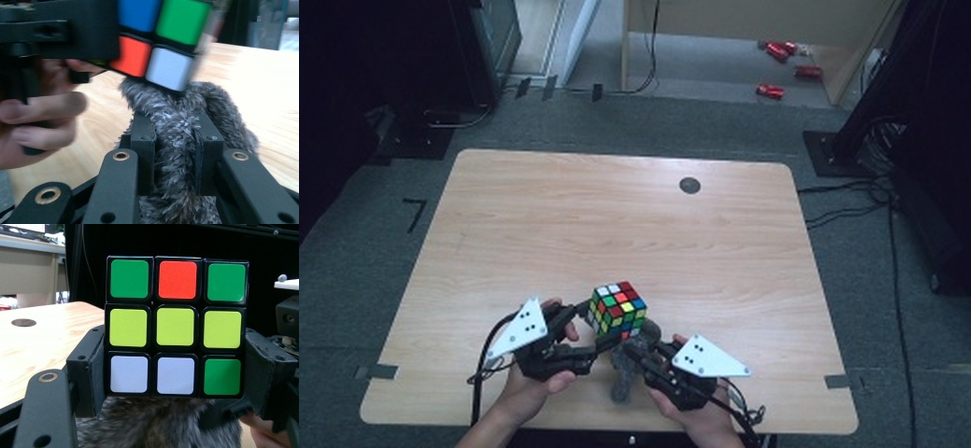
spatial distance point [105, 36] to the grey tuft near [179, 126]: 2 in
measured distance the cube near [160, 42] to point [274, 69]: 17 in
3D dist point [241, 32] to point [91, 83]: 50 in
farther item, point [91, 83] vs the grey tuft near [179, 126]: Point [91, 83]
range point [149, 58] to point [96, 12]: 1 in
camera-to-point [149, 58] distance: 3 in
